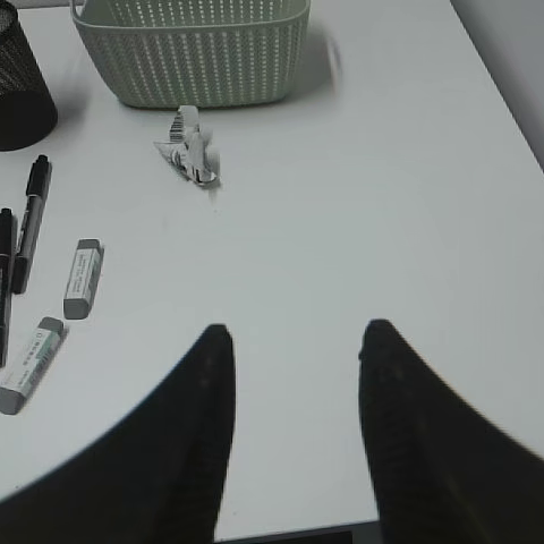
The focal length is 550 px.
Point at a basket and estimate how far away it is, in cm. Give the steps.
Position in the image: (163, 53)
Endpoints: (90, 54), (299, 54)
Apparent size = 299 − 90 = 209 px
True size ≈ 17.3 cm
Depth = focal length × true size / apparent size = 550 × 17.3 / 209 = 45.5 cm
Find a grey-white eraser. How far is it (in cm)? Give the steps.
Position in the image: (83, 280)
Endpoints: (69, 276), (97, 283)
Apparent size = √((97 − 69)² + (283 − 276)²) = 29 px
True size ≈ 1.9 cm
Depth = focal length × true size / apparent size = 550 × 1.9 / 29 = 36.0 cm
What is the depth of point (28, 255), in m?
0.404
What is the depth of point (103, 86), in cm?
52.7
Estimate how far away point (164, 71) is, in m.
0.467
